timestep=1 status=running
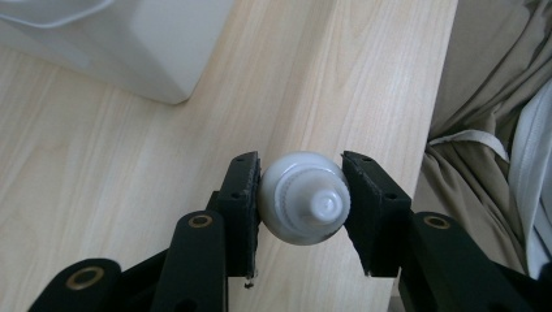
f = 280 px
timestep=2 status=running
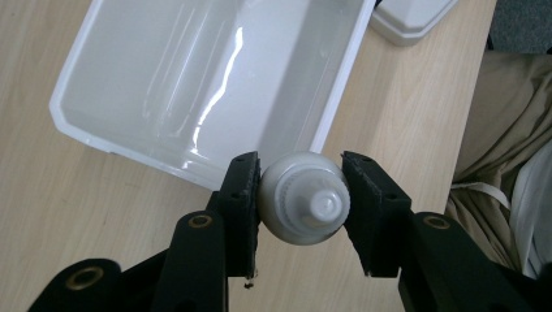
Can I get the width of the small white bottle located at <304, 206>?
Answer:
28 mm
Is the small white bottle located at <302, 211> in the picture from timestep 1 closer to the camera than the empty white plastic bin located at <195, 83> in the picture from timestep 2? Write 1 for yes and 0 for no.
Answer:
1
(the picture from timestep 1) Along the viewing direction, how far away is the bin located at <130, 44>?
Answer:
110 mm
